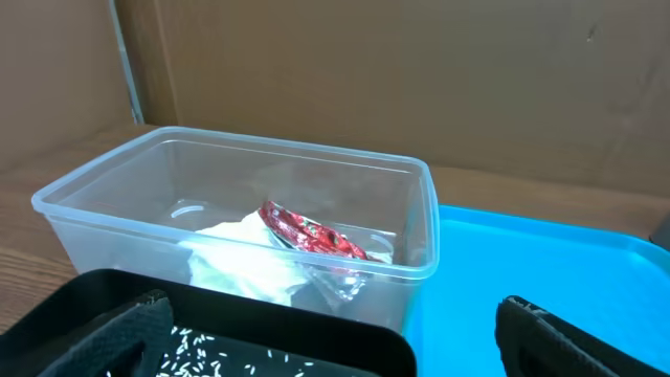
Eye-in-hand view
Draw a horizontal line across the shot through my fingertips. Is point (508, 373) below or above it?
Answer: below
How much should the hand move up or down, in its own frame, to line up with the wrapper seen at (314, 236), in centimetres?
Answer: down: 10.9
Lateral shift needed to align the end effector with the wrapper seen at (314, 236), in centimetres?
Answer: left: 2.0
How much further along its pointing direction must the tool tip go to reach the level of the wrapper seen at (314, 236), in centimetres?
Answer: 19.9
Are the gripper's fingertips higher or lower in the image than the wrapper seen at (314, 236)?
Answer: lower
